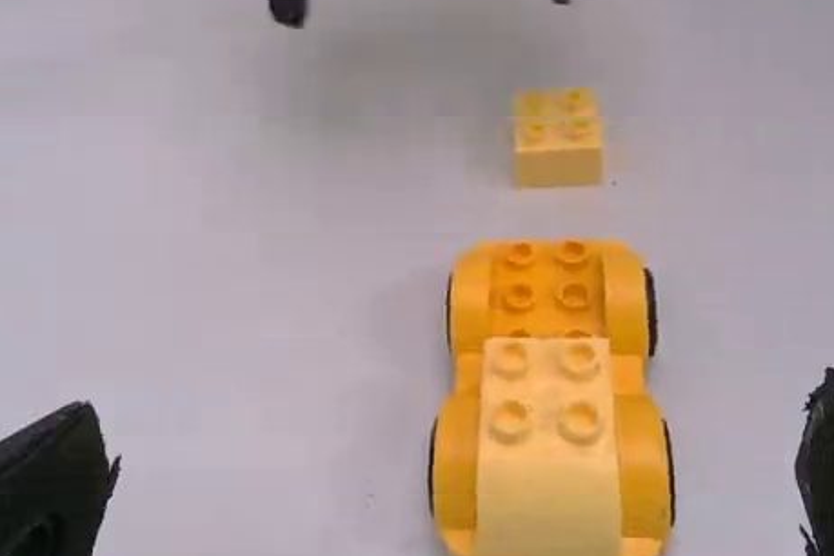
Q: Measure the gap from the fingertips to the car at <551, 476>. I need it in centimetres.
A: About 7.6 cm.
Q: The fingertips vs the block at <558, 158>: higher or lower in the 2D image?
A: The fingertips are lower in the 2D image.
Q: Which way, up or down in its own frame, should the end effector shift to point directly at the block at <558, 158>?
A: You'd move down.
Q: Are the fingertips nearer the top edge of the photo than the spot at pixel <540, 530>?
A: Yes.
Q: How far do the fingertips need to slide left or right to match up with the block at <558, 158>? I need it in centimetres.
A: Probably 4.0 cm to the right.
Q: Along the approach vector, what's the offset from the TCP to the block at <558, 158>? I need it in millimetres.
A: The block at <558, 158> is 171 mm ahead.
